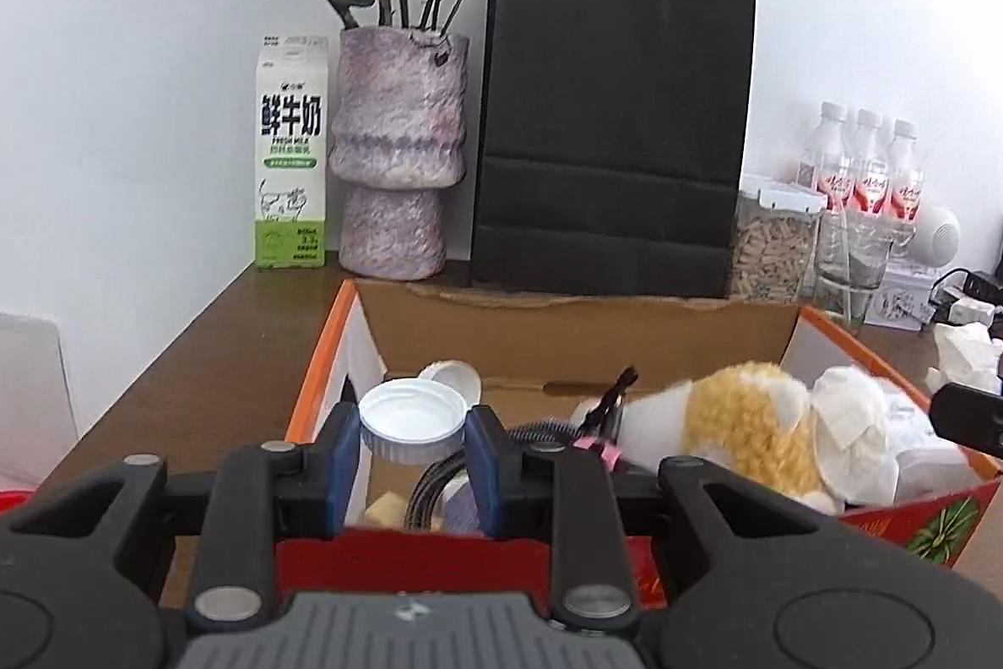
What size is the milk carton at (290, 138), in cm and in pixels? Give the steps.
Real size ≈ 23.5 cm
Edges: (288, 266), (293, 37)
Size in pixels = √((293 − 288)² + (266 − 37)²) = 229 px
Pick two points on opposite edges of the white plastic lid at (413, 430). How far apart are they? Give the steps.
Real size ≈ 2.1 cm
Edges: (413, 378), (413, 465)
Size in pixels = 465 − 378 = 87 px
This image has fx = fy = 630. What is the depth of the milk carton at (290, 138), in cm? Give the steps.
Distance from the camera = focal length × real size / size in pixels = 630 × 23.5 / 229 = 64.7 cm
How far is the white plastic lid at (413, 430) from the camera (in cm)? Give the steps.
Distance from the camera = focal length × real size / size in pixels = 630 × 2.1 / 87 = 15.2 cm
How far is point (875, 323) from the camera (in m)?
0.558
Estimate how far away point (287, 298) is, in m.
0.565
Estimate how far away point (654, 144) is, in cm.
55.9
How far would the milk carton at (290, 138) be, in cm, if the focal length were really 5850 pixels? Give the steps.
Distance from the camera = focal length × real size / size in pixels = 5850 × 23.5 / 229 = 600.3 cm
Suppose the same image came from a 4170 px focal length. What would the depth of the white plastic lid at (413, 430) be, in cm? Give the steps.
Distance from the camera = focal length × real size / size in pixels = 4170 × 2.1 / 87 = 100.7 cm
